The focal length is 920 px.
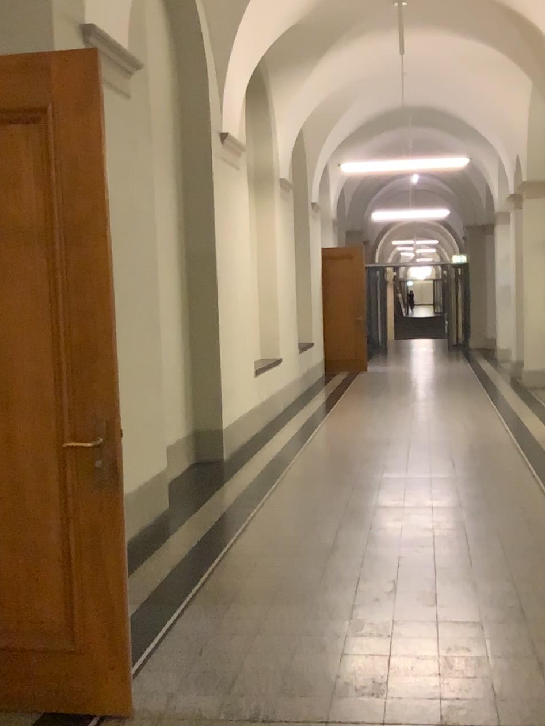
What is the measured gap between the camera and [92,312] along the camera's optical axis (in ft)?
10.7

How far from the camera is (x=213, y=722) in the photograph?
10.7ft

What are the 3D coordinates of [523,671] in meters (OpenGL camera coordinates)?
(0.98, -1.20, -3.56)

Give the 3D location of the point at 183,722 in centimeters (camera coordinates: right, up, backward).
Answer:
(-31, -127, -327)

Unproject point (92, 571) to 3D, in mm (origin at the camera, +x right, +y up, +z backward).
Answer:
(-636, -742, -3315)

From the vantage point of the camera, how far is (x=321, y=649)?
3882 mm

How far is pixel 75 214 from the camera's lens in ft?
10.7

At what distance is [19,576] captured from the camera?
3.43 m

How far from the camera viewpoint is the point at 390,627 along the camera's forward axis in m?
4.08

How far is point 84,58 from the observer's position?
3.22 meters

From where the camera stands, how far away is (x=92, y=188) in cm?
324

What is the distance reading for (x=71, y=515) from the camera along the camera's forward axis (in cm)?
334
